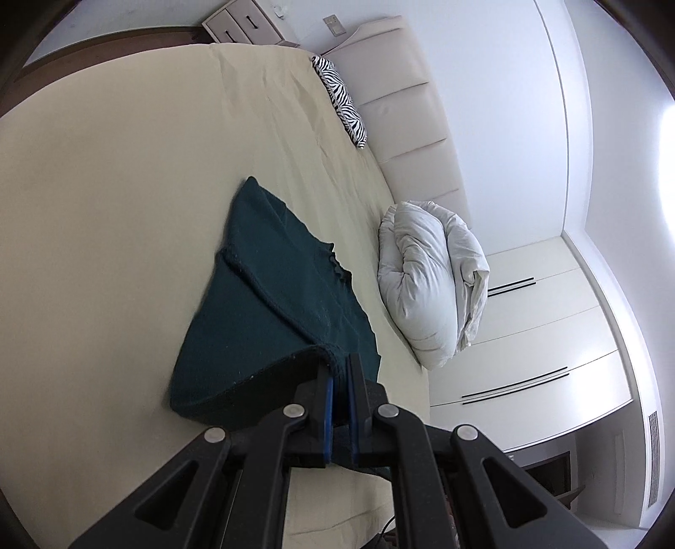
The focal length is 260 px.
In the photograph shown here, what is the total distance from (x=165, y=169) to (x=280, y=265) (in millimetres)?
200

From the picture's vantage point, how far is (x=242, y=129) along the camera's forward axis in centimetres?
34.3

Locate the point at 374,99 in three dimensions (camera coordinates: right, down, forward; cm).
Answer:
(23.8, -118.8, 129.9)

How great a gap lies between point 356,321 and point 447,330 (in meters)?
0.49

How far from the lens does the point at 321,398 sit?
0.288 feet

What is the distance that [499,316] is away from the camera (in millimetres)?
1977

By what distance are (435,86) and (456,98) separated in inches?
7.96

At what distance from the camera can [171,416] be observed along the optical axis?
0.541 feet

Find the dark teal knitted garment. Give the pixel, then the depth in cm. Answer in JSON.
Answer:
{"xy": [270, 304], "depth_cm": 30.8}

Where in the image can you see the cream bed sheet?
(106,190)

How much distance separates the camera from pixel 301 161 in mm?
525

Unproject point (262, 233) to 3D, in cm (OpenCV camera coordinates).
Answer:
(-10.0, -7.5, 33.2)

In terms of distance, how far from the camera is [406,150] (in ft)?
5.05

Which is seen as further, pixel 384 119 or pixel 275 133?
pixel 384 119

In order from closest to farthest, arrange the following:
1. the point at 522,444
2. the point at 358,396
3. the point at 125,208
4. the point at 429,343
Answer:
the point at 358,396, the point at 125,208, the point at 429,343, the point at 522,444

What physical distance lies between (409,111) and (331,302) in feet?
5.01

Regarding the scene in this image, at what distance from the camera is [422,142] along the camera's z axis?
1.49 m

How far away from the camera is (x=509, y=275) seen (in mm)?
2129

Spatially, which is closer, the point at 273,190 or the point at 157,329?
the point at 157,329
